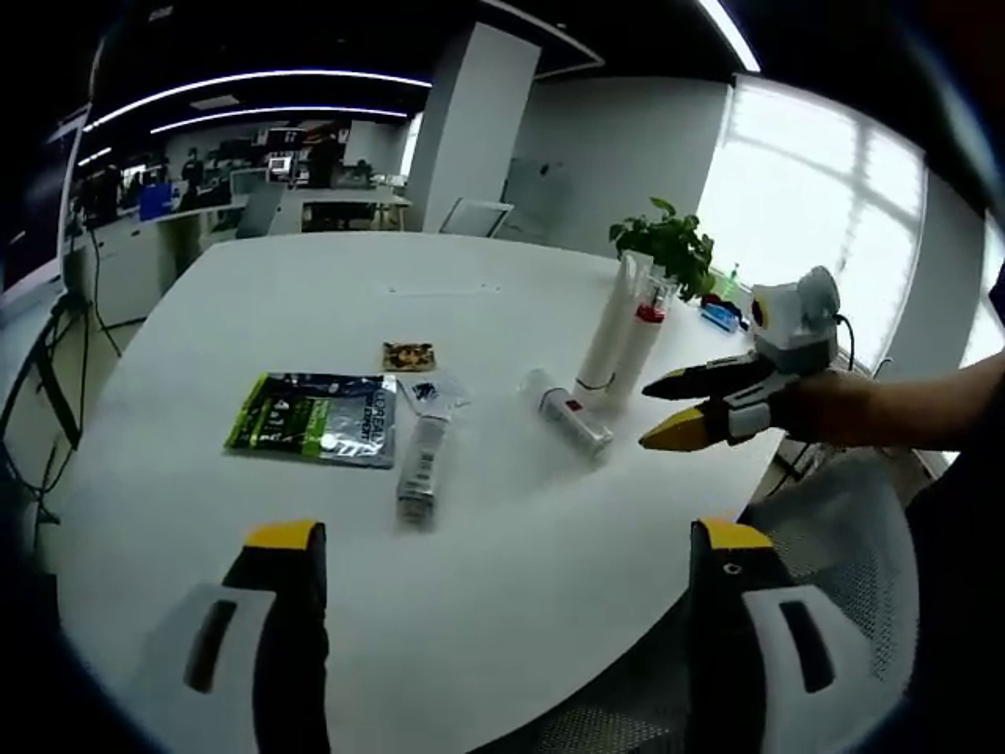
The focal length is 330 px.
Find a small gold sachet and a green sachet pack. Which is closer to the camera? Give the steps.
Small gold sachet: pixel (407, 358), depth ≈ 38.5 cm
Green sachet pack: pixel (310, 420), depth ≈ 26.0 cm
Compare the depths: 26.0 < 38.5
Closer to the camera: green sachet pack
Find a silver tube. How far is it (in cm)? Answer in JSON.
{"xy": [418, 465], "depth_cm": 22.4}
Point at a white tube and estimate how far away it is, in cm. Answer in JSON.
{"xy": [603, 333], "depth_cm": 33.1}
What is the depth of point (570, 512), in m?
0.255
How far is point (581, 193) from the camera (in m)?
2.816
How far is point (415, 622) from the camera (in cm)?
15.2
